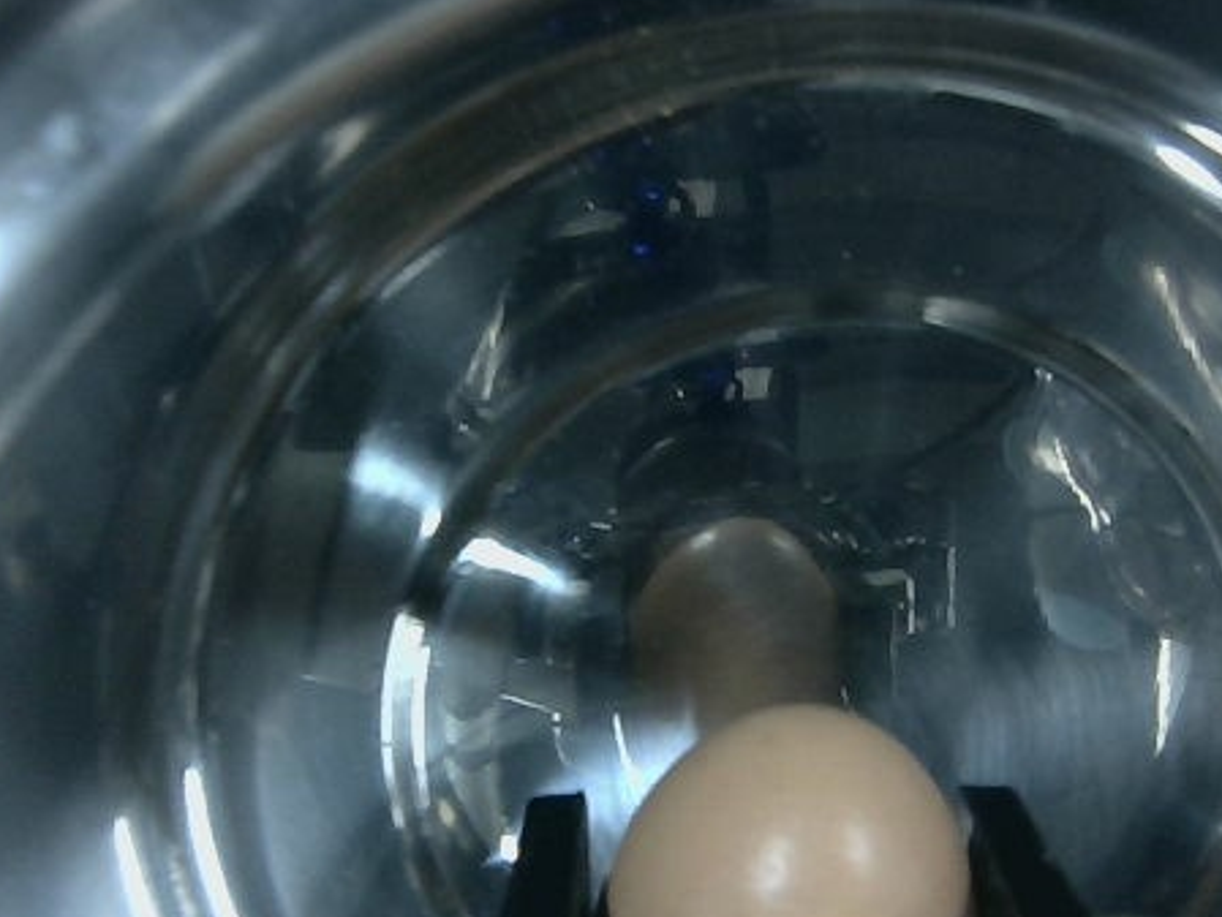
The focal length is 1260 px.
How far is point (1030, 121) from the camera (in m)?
0.162
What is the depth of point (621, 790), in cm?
18.2
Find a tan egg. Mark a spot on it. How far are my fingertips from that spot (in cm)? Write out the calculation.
Where the fingertips would meet: pixel (769, 871), depth ≈ 16.0 cm
Tan egg: pixel (787, 882), depth ≈ 13.5 cm
Forward = object depth − fingertip depth = 13.5 − 16.0 = -2.5 cm
Right of the fingertips ≈ 0.0 cm
Down from the fingertips ≈ -0.8 cm
Straight-line distance = √(forward² + right² + down²) = √((-2.5)² + 0.0² + (-0.8)²) = 2.6 cm
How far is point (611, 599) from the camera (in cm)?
19.1
